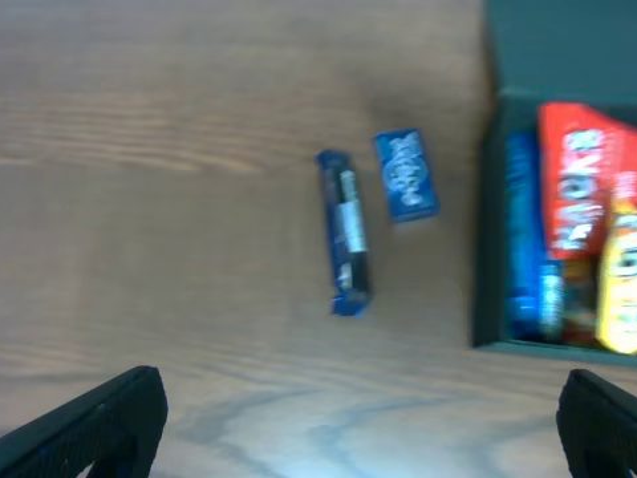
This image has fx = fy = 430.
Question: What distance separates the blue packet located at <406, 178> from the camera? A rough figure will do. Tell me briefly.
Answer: 36 cm.

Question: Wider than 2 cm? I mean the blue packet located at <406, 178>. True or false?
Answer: true

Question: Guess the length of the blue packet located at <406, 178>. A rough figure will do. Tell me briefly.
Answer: close to 8 cm

